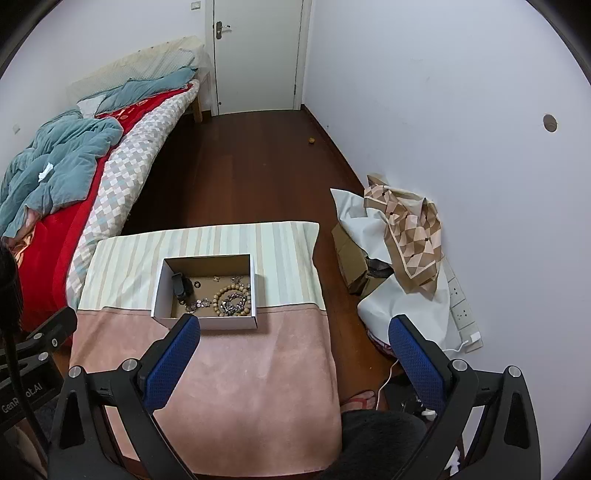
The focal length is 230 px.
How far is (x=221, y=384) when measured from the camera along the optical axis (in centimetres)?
32.8

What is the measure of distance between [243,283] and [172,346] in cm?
37.0

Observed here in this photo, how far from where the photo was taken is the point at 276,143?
5.326 ft

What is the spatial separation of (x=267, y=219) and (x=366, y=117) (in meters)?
0.778

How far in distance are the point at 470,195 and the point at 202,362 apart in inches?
32.27

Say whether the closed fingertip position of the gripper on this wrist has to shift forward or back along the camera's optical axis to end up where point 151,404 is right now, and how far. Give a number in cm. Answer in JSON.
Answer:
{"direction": "back", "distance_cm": 7.3}

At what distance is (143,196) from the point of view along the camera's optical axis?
3.932 ft

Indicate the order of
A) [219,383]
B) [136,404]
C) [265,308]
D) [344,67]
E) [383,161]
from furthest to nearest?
[344,67], [383,161], [265,308], [219,383], [136,404]

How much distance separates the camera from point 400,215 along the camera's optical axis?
820 mm

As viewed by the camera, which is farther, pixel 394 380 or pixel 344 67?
pixel 344 67

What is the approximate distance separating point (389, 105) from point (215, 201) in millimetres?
1027

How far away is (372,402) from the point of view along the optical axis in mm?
649

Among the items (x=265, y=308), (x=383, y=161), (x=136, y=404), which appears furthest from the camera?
(x=383, y=161)

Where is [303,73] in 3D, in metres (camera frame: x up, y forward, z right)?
(1.765, 1.756, 0.094)

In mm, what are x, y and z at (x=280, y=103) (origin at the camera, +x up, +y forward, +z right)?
(1531, 2009, -140)

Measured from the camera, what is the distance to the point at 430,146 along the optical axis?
651 mm

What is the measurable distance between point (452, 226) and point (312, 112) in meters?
1.767

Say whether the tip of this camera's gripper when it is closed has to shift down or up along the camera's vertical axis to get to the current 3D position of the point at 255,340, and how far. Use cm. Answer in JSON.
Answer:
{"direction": "down", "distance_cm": 12.4}

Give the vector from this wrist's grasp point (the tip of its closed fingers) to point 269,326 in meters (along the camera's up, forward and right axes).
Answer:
(-0.102, 0.270, -0.046)

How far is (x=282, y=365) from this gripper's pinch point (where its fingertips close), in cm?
28.2

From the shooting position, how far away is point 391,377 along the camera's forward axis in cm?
70.6

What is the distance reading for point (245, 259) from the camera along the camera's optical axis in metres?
0.416

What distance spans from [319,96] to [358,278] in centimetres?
160.8

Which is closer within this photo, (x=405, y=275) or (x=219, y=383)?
(x=219, y=383)

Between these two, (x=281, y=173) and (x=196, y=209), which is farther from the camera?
(x=281, y=173)

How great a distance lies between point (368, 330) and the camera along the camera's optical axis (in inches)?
30.75

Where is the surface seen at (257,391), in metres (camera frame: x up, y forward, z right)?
(-0.236, 0.328, -0.061)
